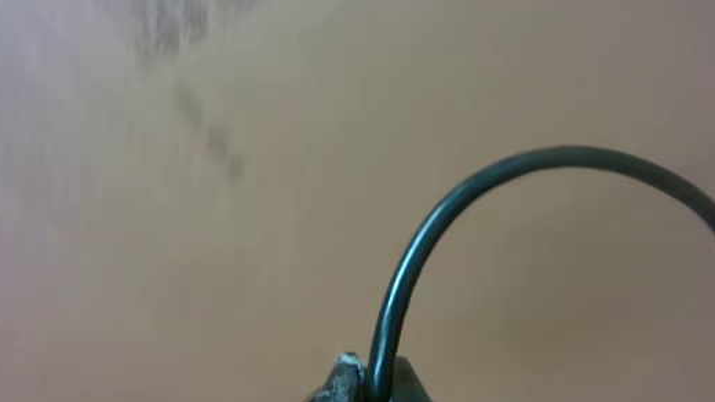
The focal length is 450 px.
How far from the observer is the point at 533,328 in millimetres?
418

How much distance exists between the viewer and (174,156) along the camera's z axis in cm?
36.4

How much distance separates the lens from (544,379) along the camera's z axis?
0.452 metres

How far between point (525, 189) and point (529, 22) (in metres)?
0.124

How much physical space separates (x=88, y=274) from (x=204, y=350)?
0.132 metres

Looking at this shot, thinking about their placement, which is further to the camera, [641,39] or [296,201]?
[296,201]

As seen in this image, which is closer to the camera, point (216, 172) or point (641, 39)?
point (641, 39)

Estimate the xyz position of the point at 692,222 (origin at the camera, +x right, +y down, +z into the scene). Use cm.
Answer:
(27.6, 1.7, 34.9)

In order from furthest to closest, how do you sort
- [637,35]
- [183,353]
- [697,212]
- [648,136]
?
[183,353] > [697,212] > [648,136] > [637,35]

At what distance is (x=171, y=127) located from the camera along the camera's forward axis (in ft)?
1.155

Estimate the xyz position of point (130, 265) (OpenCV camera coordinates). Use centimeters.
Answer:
(-20.9, 6.0, 42.3)

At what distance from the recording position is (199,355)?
0.473 metres

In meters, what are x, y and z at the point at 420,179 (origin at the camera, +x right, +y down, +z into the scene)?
(0.050, -0.017, 0.352)

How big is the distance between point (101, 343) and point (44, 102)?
0.838ft

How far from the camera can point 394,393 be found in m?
0.074

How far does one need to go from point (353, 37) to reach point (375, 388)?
268 mm

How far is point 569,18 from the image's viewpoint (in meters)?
0.285

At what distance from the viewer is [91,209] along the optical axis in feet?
1.307

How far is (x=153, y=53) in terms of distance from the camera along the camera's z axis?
1.067 ft

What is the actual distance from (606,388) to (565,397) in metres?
0.044

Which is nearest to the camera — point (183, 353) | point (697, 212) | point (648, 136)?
point (648, 136)

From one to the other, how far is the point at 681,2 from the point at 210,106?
0.327 metres
